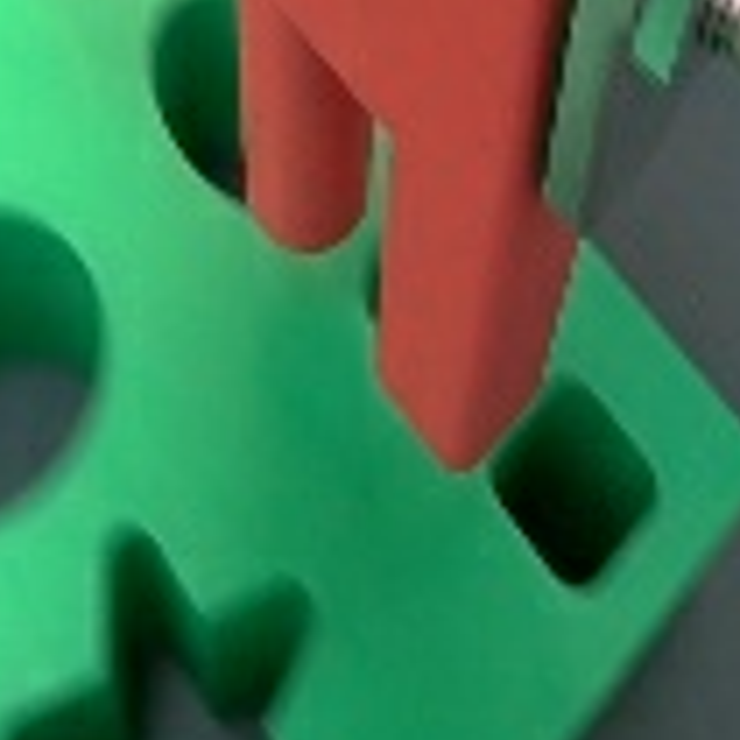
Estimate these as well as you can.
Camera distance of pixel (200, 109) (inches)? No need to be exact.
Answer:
about 11 in
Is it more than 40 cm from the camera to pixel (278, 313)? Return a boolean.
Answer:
false
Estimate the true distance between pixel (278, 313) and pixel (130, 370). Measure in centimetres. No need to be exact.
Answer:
about 3 cm
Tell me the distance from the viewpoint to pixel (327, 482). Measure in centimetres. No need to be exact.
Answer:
about 21 cm
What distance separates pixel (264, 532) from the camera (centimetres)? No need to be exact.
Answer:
about 21 cm
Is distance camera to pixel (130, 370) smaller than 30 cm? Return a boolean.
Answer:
true
